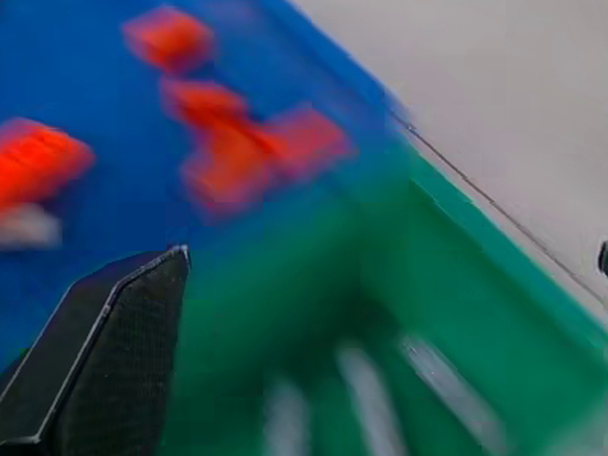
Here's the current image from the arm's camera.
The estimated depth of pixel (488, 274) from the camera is 19.5 cm.
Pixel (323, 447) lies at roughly 21.2 cm from the camera.
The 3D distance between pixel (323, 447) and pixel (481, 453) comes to 5.7 cm.
